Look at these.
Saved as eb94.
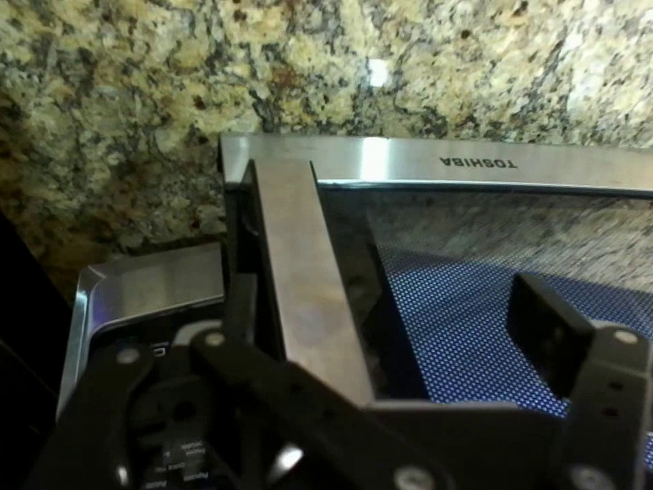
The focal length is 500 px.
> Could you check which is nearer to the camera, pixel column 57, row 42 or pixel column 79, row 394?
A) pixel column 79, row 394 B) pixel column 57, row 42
A
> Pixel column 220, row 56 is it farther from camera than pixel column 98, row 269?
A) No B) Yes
A
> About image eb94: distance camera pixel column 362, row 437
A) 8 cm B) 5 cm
A
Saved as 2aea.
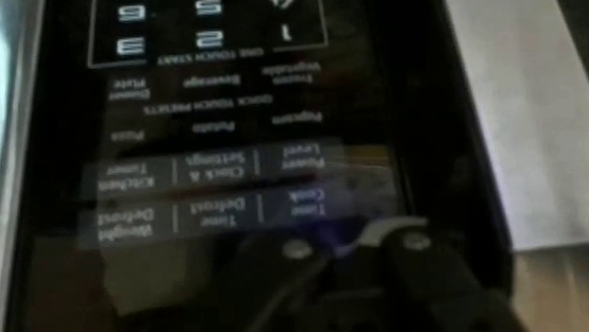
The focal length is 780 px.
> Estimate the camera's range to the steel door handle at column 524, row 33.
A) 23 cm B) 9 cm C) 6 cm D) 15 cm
D
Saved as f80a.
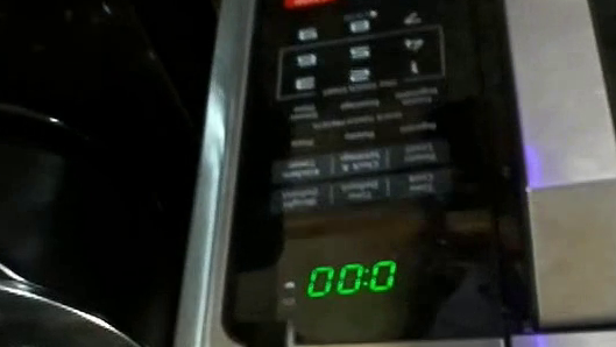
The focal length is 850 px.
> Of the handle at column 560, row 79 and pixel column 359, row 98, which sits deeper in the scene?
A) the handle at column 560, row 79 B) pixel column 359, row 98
B
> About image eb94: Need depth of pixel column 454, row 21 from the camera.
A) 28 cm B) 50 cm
A
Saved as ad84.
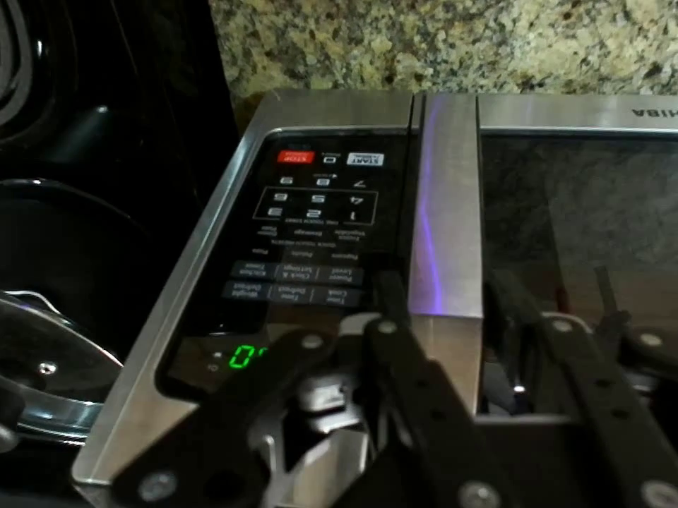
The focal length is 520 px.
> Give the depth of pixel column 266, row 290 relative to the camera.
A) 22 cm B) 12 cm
A
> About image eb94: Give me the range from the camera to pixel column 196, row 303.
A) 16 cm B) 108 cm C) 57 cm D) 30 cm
D
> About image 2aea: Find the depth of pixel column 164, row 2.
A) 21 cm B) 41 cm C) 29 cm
A
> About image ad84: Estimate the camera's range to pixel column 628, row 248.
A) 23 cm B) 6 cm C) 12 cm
A
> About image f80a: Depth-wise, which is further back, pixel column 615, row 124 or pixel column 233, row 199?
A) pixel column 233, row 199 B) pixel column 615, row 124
A
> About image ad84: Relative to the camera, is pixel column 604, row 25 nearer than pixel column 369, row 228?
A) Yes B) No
B
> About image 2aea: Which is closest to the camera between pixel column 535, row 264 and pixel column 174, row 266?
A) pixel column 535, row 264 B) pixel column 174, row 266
A
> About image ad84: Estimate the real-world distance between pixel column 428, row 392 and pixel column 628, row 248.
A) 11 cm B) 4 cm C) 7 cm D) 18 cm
D
